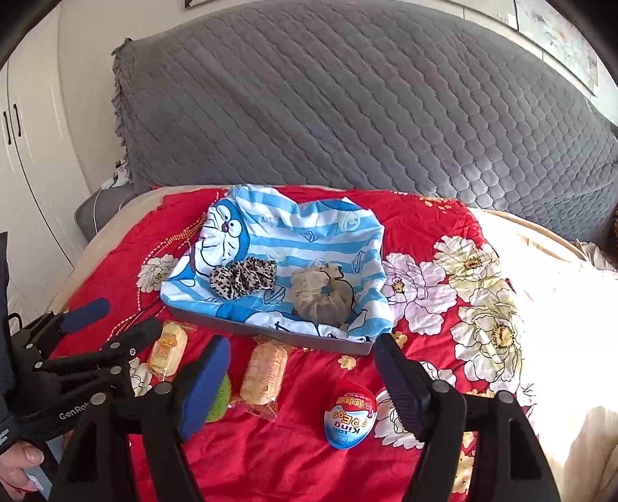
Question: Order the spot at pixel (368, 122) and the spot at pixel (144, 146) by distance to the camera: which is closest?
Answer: the spot at pixel (368, 122)

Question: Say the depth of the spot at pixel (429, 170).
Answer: 58.3 cm

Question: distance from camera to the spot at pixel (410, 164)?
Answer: 58.5 cm

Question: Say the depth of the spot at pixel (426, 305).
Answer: 31.6 cm

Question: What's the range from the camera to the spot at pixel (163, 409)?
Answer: 5.7 cm

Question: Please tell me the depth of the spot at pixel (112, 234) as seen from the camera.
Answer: 50.7 cm

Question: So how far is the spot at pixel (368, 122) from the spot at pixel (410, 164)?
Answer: 15.6 cm

